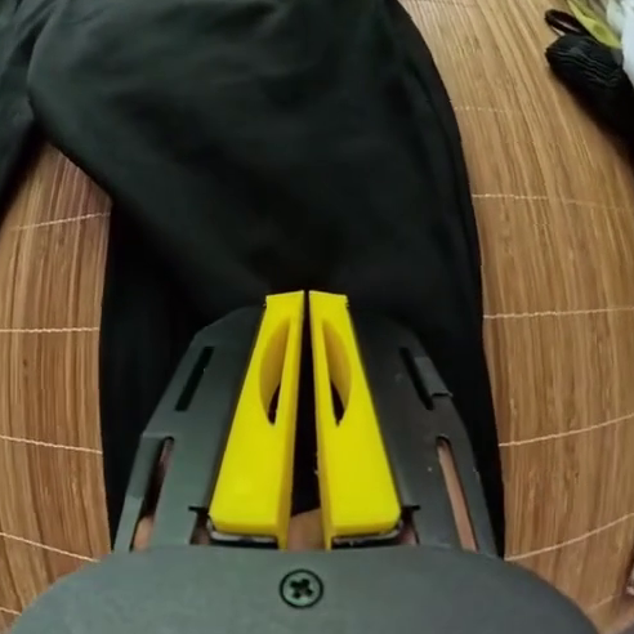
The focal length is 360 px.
**Question:** From the camera, how far is the spot at x=157, y=284?
A: 245 mm
B: 164 mm
**Answer:** A

**Question:** Is the spot at x=38, y=227 less than 100 mm from the camera?
A: Yes
B: No
**Answer:** B

**Question:** what depth is the spot at x=58, y=223 at
A: 255 mm
B: 170 mm
**Answer:** A

**Question:** I want to know how far the spot at x=441, y=99 is from the spot at x=231, y=9.
A: 207 mm
B: 413 mm
C: 823 mm
D: 1642 mm
**Answer:** A

**Question:** For this image, determine the depth of the spot at x=329, y=181.
A: 472 mm
B: 237 mm
**Answer:** B

**Question:** For the log: distance between the spot at x=157, y=284 and the spot at x=486, y=166?
A: 273 mm
B: 159 mm
**Answer:** A

